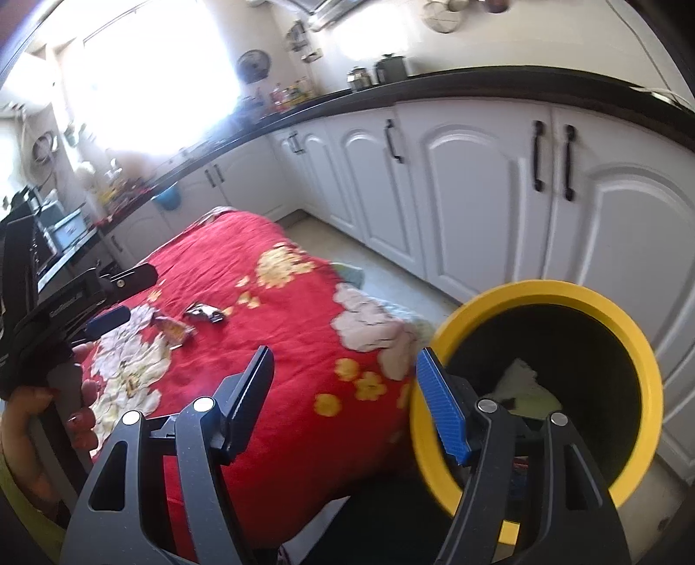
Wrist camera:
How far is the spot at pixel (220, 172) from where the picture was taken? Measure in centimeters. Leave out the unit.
141.7

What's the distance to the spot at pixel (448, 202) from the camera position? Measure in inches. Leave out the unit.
23.6

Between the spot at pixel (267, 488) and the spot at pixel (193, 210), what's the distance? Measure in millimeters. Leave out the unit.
1674

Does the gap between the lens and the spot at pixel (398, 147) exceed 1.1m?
no

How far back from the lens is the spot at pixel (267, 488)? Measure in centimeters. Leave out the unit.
14.9

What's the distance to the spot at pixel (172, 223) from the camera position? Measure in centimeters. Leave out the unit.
138.1

